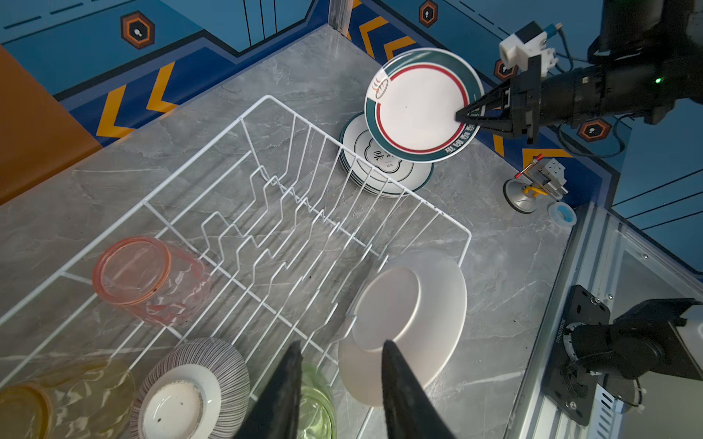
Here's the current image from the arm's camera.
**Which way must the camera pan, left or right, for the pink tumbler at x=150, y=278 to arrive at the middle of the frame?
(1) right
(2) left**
(2)

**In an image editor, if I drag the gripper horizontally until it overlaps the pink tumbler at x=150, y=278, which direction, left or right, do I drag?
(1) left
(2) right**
(1)

